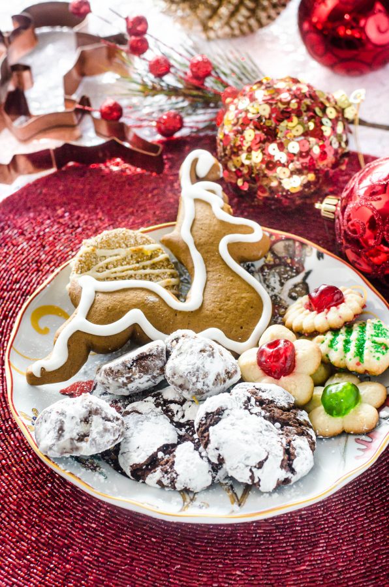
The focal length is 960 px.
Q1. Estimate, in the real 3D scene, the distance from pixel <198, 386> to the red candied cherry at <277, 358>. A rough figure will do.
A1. 4 centimeters

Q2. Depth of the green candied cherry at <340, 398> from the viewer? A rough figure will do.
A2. 46 centimeters

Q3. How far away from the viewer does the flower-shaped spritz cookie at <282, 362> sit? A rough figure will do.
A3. 47 centimeters

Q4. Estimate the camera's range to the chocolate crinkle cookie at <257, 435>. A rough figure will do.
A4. 45 centimeters

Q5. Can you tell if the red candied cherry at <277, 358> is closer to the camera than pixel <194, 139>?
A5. yes

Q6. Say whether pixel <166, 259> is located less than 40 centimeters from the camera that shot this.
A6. no

